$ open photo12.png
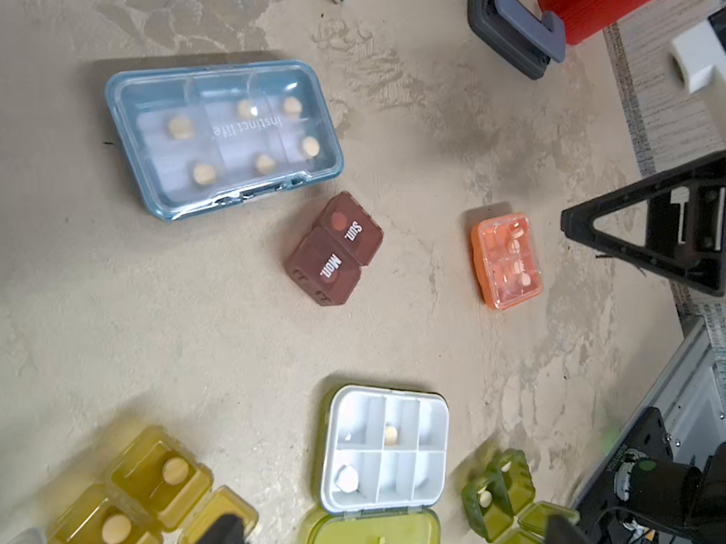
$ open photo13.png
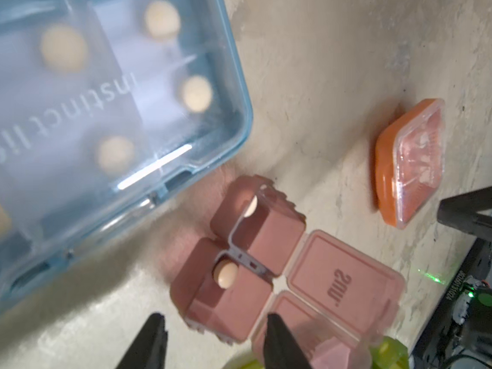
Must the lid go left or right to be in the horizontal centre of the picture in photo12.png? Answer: right
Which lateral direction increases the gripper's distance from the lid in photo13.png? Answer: left
